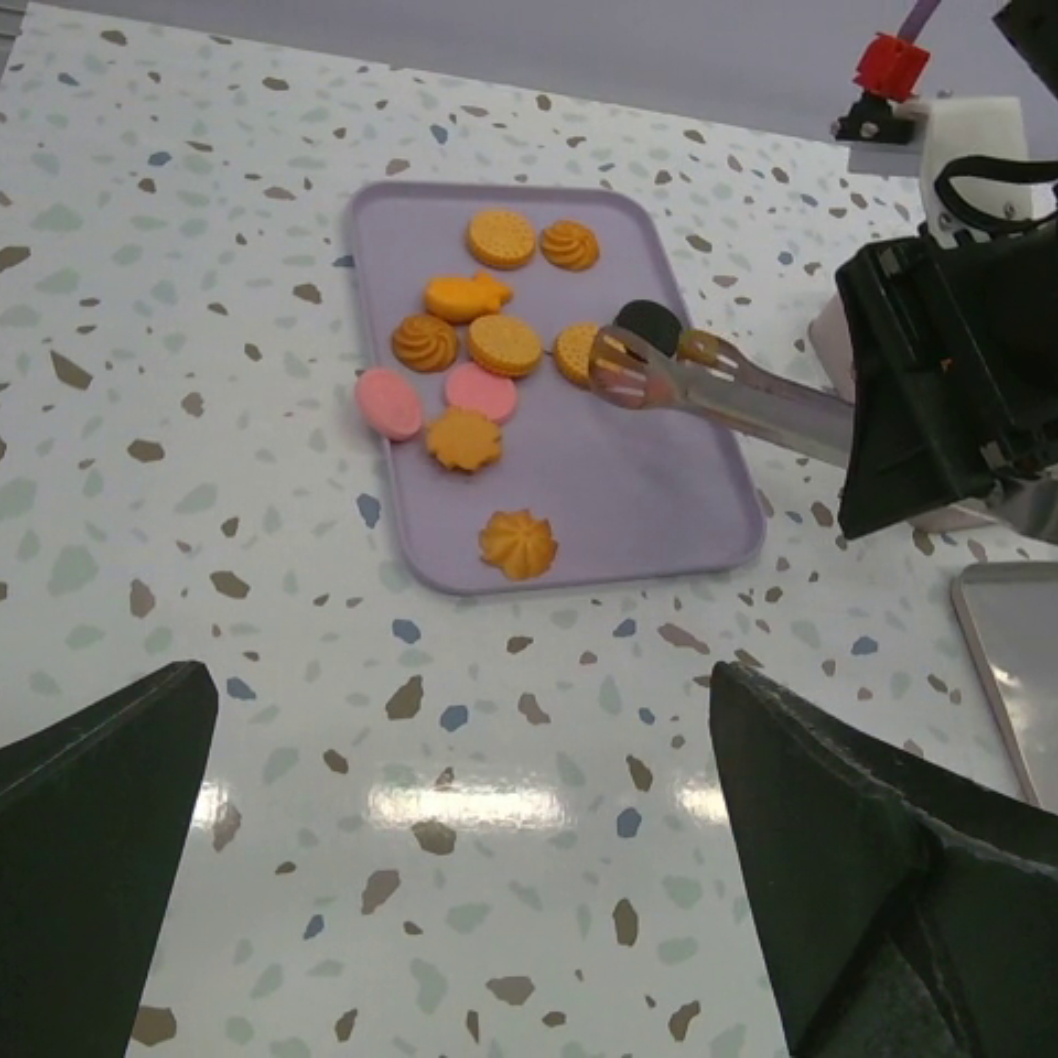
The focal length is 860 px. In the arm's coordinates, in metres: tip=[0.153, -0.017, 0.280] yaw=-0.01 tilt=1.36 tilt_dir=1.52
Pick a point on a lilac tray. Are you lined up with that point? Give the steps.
Lilac tray: at (646, 494)
Going straight down, the gripper lands at: (358, 884)
Gap right in the picture ≈ 0.154 m
Gap up in the picture ≈ 0.223 m
Picture right, in the arm's axes = (cos(yaw), sin(yaw)) = (cos(-0.01), sin(-0.01)) = (1.000, -0.010)
Picture up, in the arm's axes = (-sin(yaw), cos(yaw)) = (0.010, 1.000)
Move = gap right · picture right + gap up · picture up = 0.154 · (1.000, -0.010) + 0.223 · (0.010, 1.000) = (0.156, 0.221) m
Target = tip + move = (0.153, -0.017) + (0.156, 0.221) = (0.309, 0.204) m
Distance to move = √(0.156² + 0.221²) = 0.271 m
Lined up (within 0.02 m)? 0.271 ≥ 0.02, so no
